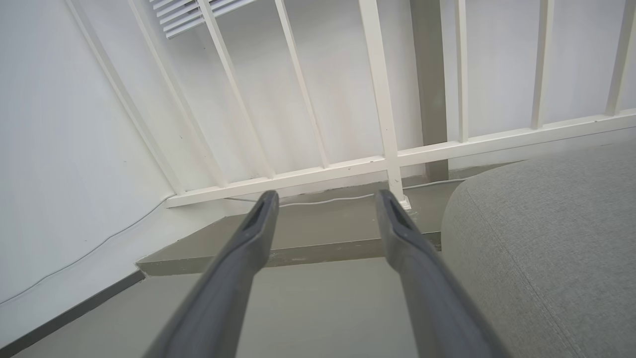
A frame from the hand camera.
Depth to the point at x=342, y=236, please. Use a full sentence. Seen from the camera, the point at x=342, y=236 lies at a depth of 73.6 centimetres.
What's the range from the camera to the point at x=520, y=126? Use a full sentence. In this image, the depth of the point at x=520, y=126 is roughly 80.1 centimetres.
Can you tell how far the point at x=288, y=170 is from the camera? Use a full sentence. Seen from the camera, the point at x=288, y=170 lies at a depth of 105.8 centimetres.
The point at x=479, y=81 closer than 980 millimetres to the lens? yep
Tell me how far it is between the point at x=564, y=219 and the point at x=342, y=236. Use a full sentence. The actual distance between the point at x=564, y=219 and the point at x=342, y=236 is close to 53.5 centimetres.
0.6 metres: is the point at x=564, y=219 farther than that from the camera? nope
